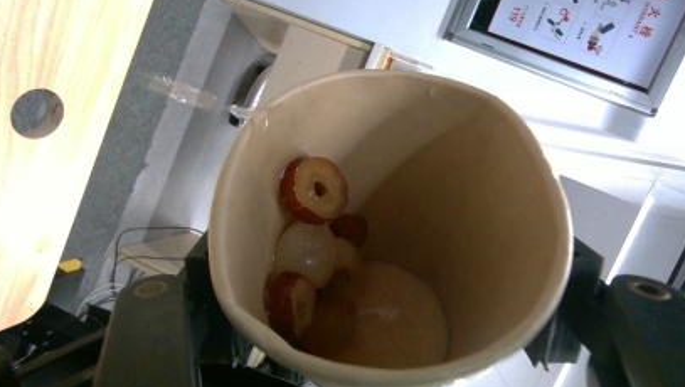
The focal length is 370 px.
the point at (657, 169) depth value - 1.48 metres
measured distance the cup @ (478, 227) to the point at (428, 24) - 1.45 metres
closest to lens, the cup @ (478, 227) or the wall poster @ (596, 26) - the cup
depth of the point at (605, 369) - 0.06 metres
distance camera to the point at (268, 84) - 1.48 metres
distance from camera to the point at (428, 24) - 1.37 metres
